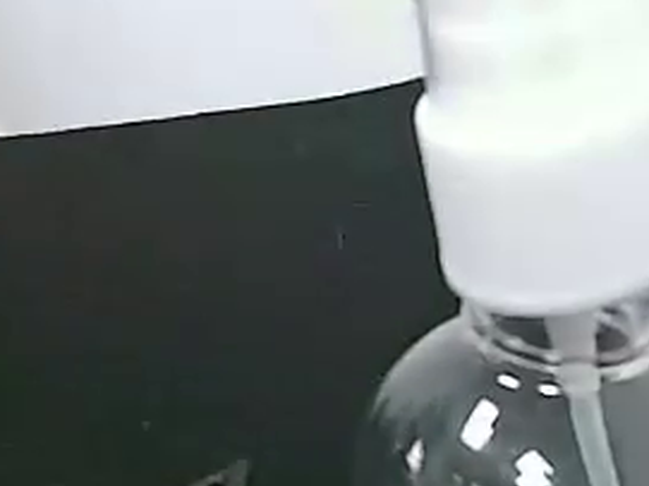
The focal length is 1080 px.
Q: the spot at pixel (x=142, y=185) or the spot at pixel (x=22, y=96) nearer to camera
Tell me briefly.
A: The spot at pixel (x=142, y=185), it seems.
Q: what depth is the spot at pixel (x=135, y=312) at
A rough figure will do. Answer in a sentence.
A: I'd estimate 297 millimeters.
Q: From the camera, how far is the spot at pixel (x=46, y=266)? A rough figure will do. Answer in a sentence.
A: Its depth is about 312 millimeters.
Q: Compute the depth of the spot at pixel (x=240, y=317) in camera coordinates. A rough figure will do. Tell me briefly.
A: 301 millimeters, roughly.
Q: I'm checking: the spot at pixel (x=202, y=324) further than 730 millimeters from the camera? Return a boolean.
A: false
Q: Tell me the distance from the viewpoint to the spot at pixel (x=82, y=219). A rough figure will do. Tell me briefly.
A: Close to 337 millimeters.
